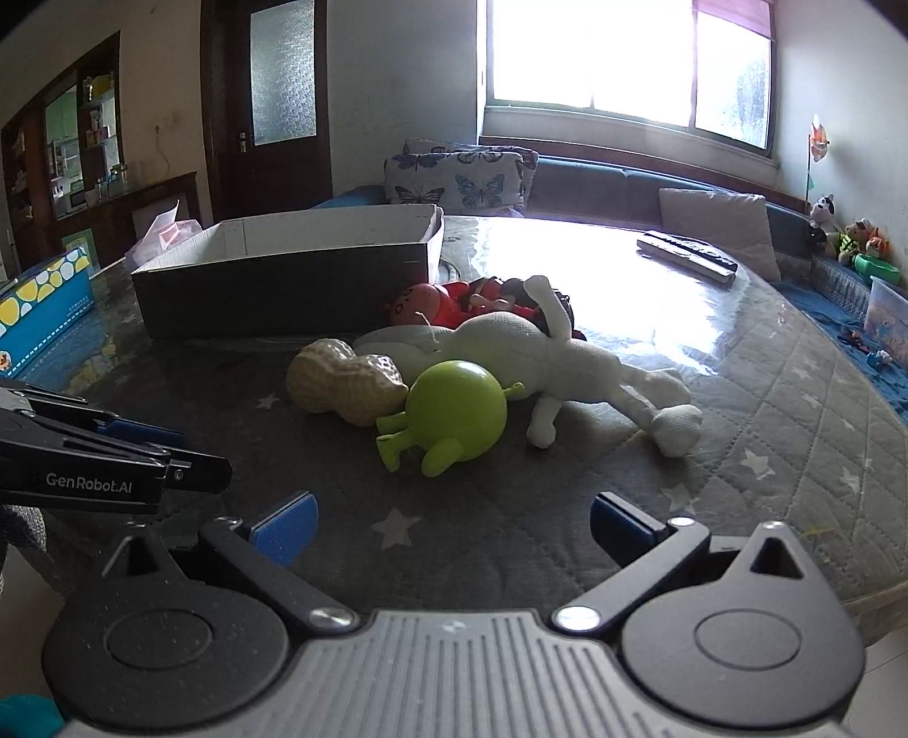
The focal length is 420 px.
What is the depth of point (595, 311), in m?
0.37
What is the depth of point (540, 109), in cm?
211.3
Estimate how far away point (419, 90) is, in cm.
169.6
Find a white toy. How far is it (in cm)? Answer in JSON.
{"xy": [562, 367], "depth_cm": 22.9}
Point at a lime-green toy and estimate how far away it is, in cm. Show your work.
Pixel: (455, 413)
Endpoints: (412, 386), (482, 453)
Span in the image = √((482 - 412)² + (453 - 386)²) = 97 px
Actual span ≈ 4.5 cm
Distance from the camera = focal length × actual span / span in the image = 420 × 4.5 / 97 = 19.5 cm
